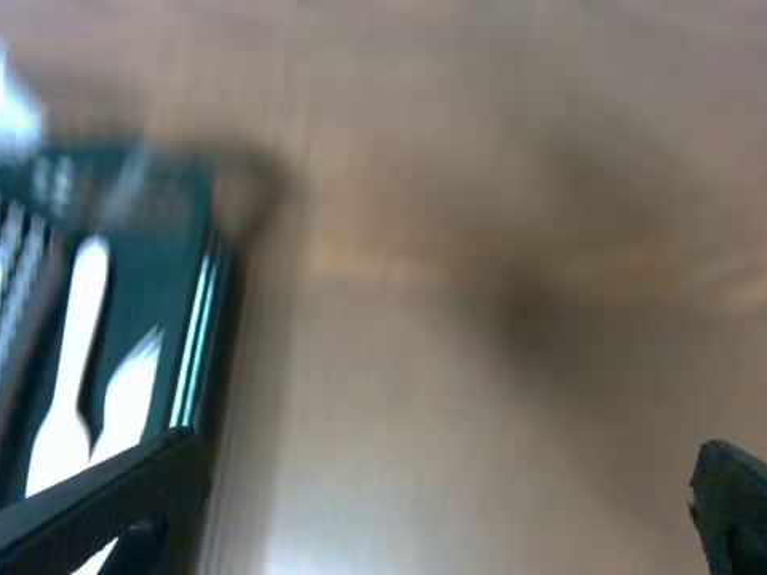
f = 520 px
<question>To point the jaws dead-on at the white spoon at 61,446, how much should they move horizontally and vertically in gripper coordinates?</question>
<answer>left 21.8 cm / down 13.2 cm</answer>
